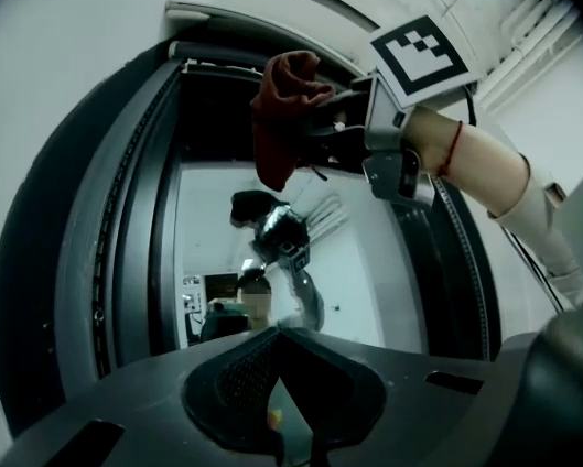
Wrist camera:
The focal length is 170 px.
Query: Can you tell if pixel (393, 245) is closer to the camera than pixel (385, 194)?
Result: no
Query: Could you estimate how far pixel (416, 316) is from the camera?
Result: about 47.1 centimetres
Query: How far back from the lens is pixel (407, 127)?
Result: about 10.1 centimetres
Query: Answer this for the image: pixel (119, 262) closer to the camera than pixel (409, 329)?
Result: yes
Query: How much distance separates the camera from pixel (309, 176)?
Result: about 213.9 centimetres
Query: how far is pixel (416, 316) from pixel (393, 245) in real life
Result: about 26.7 centimetres
